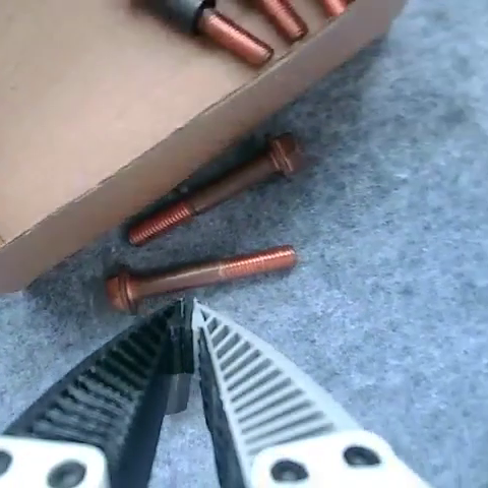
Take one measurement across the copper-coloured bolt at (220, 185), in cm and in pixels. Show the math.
True span ~ 7.0 cm
Edges: (132, 226), (298, 149)
Apparent span = sqrt((298 - 132)**2 + (226 - 149)**2) = 183 px
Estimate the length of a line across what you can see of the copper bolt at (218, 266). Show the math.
True span ~ 7.2 cm
Edges: (109, 297), (290, 246)
Apparent span = sqrt((290 - 109)**2 + (297 - 246)**2) = 188 px
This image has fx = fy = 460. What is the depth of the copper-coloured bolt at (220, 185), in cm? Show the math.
Distance = focal length * true span / apparent span = 460 * 7.0 / 183 = 17.6 cm
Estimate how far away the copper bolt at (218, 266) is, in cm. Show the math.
Distance = focal length * true span / apparent span = 460 * 7.2 / 188 = 17.6 cm
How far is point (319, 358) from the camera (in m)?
0.176
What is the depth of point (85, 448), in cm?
7.4
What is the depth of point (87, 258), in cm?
19.0
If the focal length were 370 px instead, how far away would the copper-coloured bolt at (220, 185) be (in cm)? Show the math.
Distance = focal length * true span / apparent span = 370 * 7.0 / 183 = 14.2 cm
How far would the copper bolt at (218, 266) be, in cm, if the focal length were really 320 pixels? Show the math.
Distance = focal length * true span / apparent span = 320 * 7.2 / 188 = 12.3 cm
